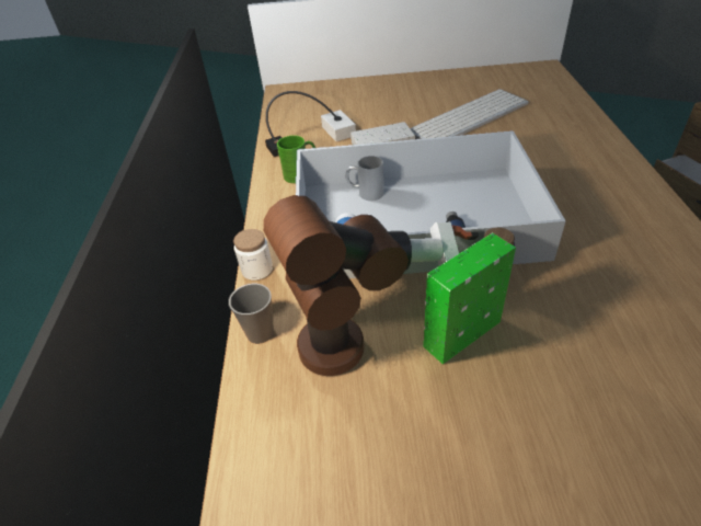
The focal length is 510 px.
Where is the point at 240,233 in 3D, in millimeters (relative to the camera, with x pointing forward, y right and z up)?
(1196, -257, 68)

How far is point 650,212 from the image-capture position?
4.321 feet

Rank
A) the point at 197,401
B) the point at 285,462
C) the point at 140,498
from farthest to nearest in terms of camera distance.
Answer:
the point at 197,401 → the point at 140,498 → the point at 285,462

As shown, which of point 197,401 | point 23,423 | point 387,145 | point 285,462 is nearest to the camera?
point 23,423

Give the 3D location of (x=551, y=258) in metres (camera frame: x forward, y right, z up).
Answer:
(1.205, 0.472, 0.012)

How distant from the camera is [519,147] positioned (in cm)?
135.9

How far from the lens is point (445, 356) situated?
1007 millimetres

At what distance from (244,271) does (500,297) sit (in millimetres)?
581

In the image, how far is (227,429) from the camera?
94.9 centimetres

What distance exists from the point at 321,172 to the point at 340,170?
0.176 feet

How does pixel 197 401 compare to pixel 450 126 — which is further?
pixel 450 126

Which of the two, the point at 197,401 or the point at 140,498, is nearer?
the point at 140,498

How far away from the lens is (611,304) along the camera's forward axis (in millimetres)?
1105

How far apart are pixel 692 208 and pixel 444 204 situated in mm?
1699

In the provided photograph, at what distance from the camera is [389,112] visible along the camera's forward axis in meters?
1.80

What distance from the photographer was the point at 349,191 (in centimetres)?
146.4

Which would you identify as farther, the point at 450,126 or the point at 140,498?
the point at 450,126

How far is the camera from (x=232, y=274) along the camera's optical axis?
2156 mm

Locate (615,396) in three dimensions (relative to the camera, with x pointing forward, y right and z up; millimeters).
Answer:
(946, 488, -245)

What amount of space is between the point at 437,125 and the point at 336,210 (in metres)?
0.52

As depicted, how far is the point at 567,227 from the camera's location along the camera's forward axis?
129.5 centimetres

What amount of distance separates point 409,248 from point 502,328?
0.28m

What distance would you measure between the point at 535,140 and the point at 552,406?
3.098 feet
